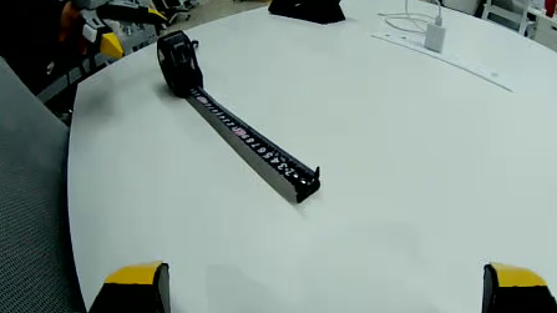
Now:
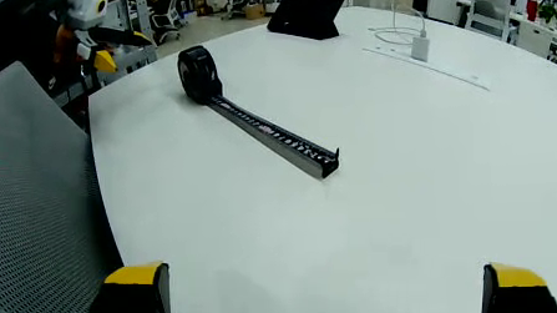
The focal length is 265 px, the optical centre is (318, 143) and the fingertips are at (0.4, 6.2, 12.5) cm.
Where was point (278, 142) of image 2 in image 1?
[250, 150]
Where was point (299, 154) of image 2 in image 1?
[271, 168]
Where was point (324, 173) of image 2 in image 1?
[300, 194]
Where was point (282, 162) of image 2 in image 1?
[253, 174]
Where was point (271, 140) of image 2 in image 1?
[243, 146]
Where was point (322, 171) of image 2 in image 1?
[296, 192]
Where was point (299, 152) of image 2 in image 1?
[272, 166]
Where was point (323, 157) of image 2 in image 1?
[300, 176]
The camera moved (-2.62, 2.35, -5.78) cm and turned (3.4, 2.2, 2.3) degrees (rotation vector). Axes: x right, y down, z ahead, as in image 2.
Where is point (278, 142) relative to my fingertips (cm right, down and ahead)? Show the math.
In image 1: (250, 150)
Lens distortion: small
Corrected for the turn = (250, 150) rotated by (-3.4, -2.2, -2.3) degrees = (239, 169)
Shift in x = 239 − 278 = -39 px
Pixels from centre = 239 − 318 = -79 px
Depth = (focal length × move right − pixels from centre × move ahead) / shift = (265 × (-2.62) − (-79) × (-5.78)) / (-39) = (-694.3 − 456.62) / (-39) = -1150.92 / (-39) = 29.5 cm
Right of the camera = (x − centre x) × depth / focal length = (278 − 318) × 29.5 / 265 = -4.5 cm
Down from the camera = (y − centre y) × depth / focal length = (142 − 143) × 29.5 / 265 = -0.1 cm
Offset = (right, down, depth) − fingertips = (-4.5, -0.1, 29.5) − (0.4, 6.2, 12.5) = (-4.9, -6.3, 17.0) cm
Between the fingers? no
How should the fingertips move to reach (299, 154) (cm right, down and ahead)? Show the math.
In image 1: (271, 168)
Lens distortion: small
Corrected for the turn = (271, 168) rotated by (-3.4, -2.2, -2.3) degrees = (261, 186)
Shift in x = 261 − 299 = -38 px
Pixels from centre = 261 − 318 = -57 px
Depth = (focal length × move right − pixels from centre × move ahead) / shift = (265 × (-2.62) − (-57) × (-5.78)) / (-38) = (-694.3 − 329.46) / (-38) = -1023.76 / (-38) = 26.9 cm
Right of the camera = (x − centre x) × depth / focal length = (299 − 318) × 26.9 / 265 = -1.9 cm
Down from the camera = (y − centre y) × depth / focal length = (154 − 143) × 26.9 / 265 = 1.1 cm
Offset = (right, down, depth) − fingertips = (-1.9, 1.1, 26.9) − (0.4, 6.2, 12.5) = (-2.3, -5.1, 14.4) cm
Between the fingers? no
